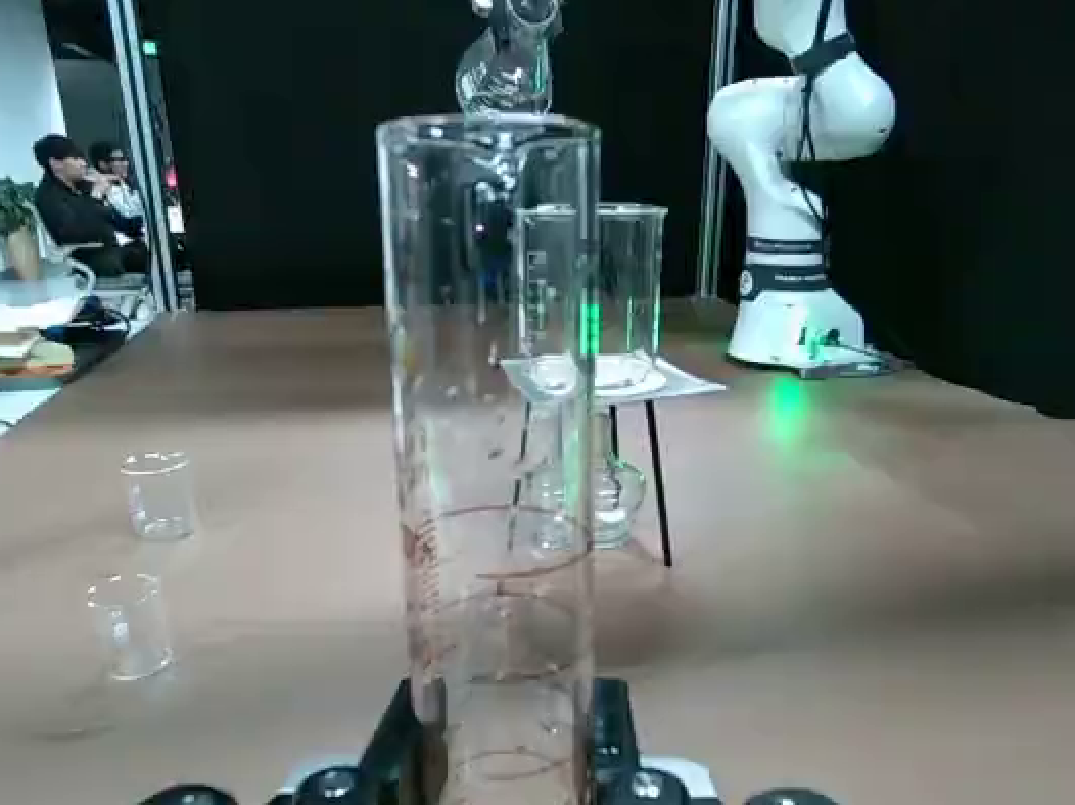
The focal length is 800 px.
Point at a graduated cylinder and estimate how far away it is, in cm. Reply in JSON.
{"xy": [491, 472], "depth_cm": 11.1}
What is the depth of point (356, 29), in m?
1.431
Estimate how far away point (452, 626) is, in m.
0.118
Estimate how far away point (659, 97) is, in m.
1.593
